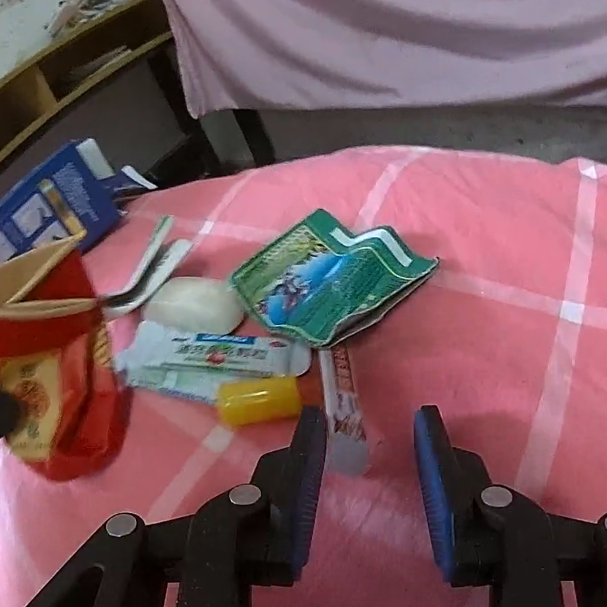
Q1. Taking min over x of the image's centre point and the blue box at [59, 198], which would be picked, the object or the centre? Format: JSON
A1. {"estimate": "the object"}

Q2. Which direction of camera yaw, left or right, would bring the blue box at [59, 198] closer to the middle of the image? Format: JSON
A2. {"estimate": "left"}

